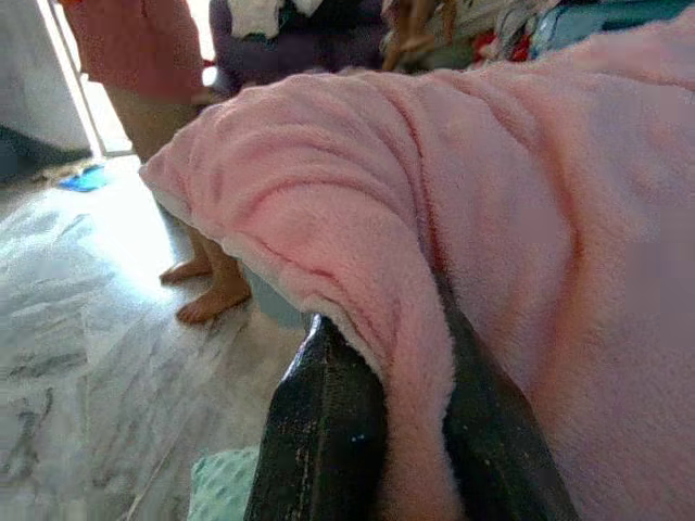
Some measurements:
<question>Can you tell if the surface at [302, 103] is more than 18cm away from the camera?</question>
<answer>No.</answer>
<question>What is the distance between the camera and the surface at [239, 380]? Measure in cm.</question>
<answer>Approximately 102.4cm.</answer>
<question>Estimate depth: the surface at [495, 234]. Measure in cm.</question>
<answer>Approximately 9.7cm.</answer>
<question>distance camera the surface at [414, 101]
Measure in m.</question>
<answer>Approximately 0.116m.</answer>
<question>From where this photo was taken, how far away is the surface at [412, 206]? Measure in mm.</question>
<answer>Approximately 95mm.</answer>
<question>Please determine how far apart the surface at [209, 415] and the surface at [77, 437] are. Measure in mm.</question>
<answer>Approximately 268mm.</answer>
